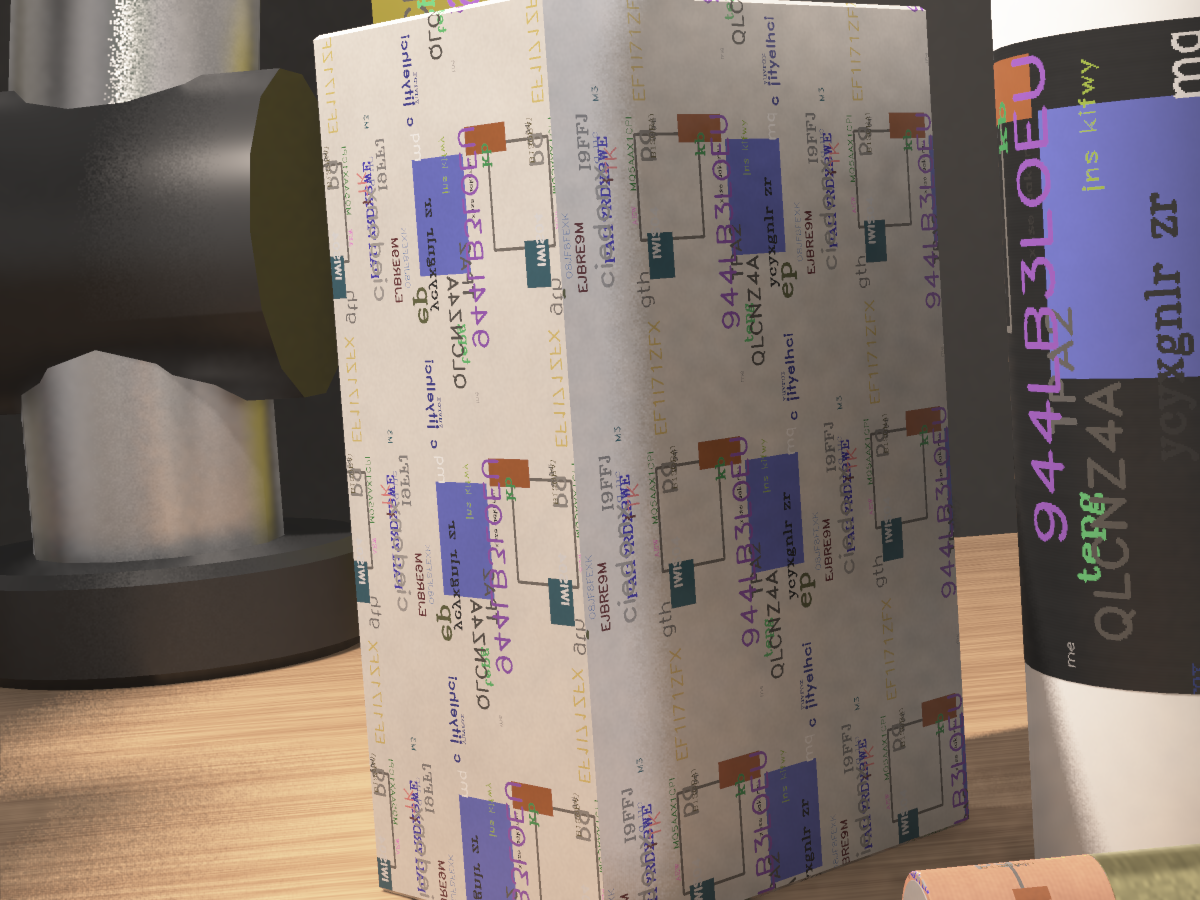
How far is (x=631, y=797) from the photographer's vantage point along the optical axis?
0.378m

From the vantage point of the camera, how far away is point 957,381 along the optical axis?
1.142m

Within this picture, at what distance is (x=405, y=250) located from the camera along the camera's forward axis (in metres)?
0.395

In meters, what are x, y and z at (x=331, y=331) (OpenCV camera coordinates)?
(-0.089, -0.039, 0.726)

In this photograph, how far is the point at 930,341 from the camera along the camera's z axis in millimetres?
431

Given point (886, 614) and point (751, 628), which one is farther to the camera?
point (886, 614)

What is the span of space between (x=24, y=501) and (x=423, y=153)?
76.5 centimetres

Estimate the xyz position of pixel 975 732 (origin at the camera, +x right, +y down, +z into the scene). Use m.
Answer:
(0.089, 0.067, 0.522)

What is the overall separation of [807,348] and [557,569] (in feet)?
0.225

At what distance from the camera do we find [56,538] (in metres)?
0.688

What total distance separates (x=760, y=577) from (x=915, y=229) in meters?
0.079

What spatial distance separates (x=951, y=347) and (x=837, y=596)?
0.744 meters

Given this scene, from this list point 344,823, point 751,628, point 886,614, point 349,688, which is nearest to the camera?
point 751,628

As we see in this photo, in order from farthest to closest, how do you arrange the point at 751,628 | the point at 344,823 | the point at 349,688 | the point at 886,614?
1. the point at 349,688
2. the point at 344,823
3. the point at 886,614
4. the point at 751,628

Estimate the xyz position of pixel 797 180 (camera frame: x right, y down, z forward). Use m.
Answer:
(0.036, -0.050, 0.404)

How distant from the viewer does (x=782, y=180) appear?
1.316ft

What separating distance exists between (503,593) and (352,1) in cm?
76.4

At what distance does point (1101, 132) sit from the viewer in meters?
0.360

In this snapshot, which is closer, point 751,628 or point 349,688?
point 751,628

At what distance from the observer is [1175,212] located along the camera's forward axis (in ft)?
1.164

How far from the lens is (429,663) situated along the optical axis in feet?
1.321

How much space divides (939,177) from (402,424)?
0.774 metres

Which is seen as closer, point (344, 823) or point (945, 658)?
point (945, 658)
